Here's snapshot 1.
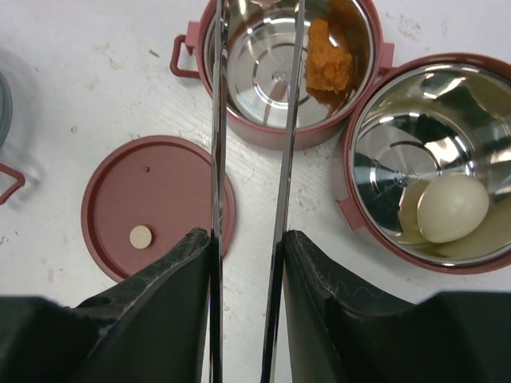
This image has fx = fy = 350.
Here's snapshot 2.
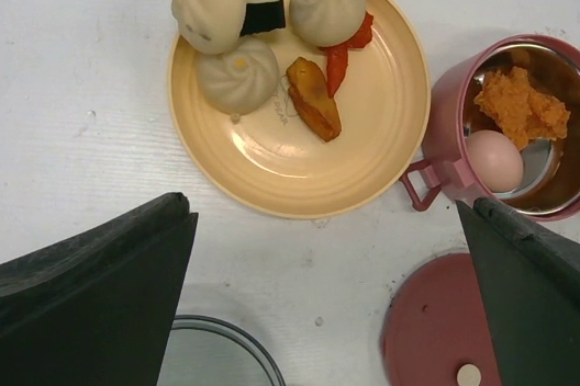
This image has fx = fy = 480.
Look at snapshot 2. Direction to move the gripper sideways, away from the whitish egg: left.
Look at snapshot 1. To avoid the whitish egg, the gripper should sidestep left.
